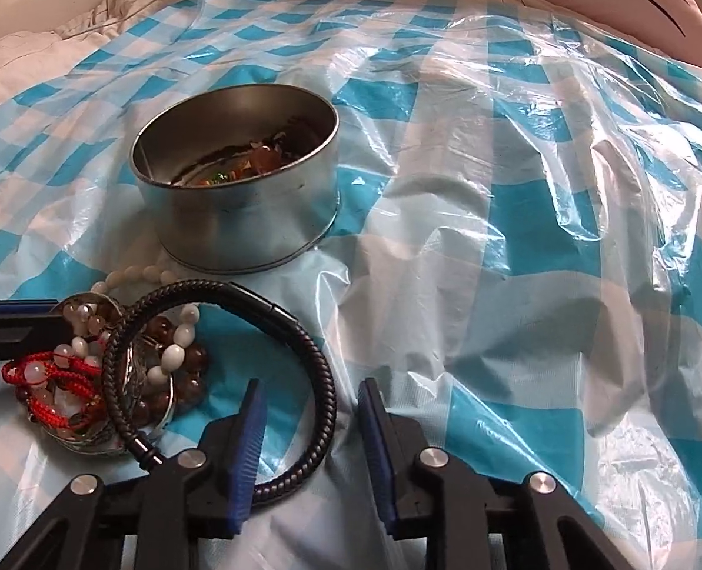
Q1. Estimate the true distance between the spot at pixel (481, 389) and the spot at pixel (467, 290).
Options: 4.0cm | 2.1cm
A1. 4.0cm

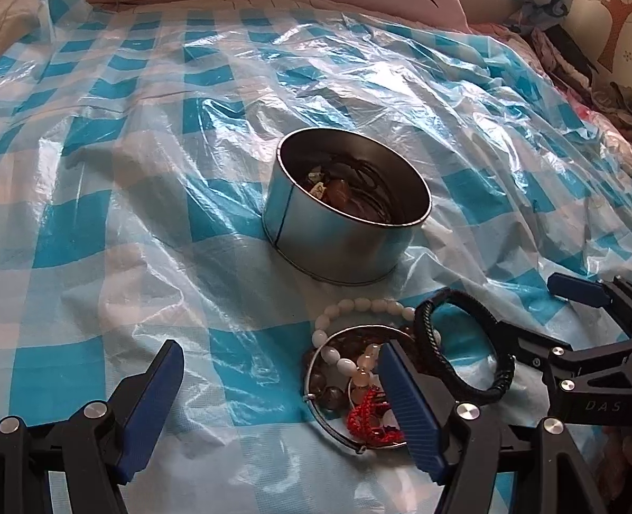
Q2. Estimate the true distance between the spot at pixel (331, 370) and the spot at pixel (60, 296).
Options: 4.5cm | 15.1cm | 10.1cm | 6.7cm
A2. 15.1cm

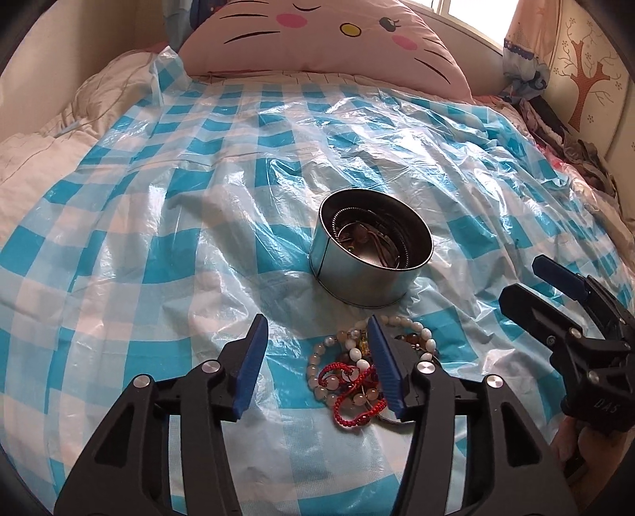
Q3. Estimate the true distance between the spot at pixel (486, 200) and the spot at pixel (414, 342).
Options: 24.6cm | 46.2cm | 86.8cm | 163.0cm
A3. 24.6cm

